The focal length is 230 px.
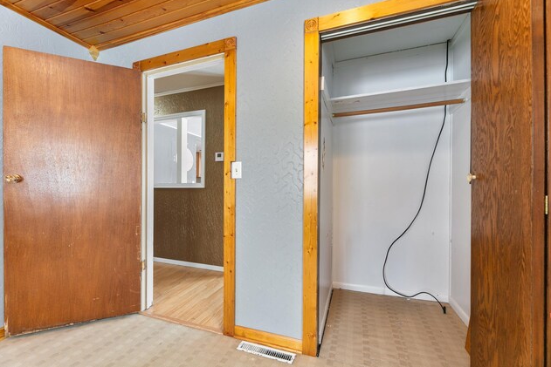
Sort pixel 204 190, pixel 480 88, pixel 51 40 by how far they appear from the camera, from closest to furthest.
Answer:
pixel 480 88, pixel 51 40, pixel 204 190

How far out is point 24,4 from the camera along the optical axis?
1.54m

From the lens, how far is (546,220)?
76cm

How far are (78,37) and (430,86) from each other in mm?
2782

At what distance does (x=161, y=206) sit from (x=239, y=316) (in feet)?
7.05

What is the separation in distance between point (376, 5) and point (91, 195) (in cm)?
223

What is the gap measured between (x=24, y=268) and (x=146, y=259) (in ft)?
2.34

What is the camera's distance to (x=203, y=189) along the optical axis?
290cm

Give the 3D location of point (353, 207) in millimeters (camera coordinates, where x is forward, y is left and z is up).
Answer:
(2254, -771, -243)

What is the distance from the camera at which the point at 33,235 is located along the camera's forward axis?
5.13ft

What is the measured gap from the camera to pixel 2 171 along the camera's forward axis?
153 cm

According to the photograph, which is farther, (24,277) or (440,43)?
(440,43)

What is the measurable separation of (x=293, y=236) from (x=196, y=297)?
134 centimetres

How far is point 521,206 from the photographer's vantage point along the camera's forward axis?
0.82 metres

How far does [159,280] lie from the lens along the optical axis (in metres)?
2.56

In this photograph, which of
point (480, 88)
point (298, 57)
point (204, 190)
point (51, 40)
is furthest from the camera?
point (204, 190)

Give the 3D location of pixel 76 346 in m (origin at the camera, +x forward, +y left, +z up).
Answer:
(1.45, 1.25, -1.03)

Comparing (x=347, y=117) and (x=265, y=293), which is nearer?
(x=265, y=293)

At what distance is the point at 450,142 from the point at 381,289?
4.82ft

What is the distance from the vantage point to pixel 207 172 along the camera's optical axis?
2880 millimetres

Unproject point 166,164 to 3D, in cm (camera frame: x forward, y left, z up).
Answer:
(335, 160, 28)

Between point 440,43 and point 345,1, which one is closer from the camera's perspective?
point 345,1

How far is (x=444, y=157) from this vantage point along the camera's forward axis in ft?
6.51
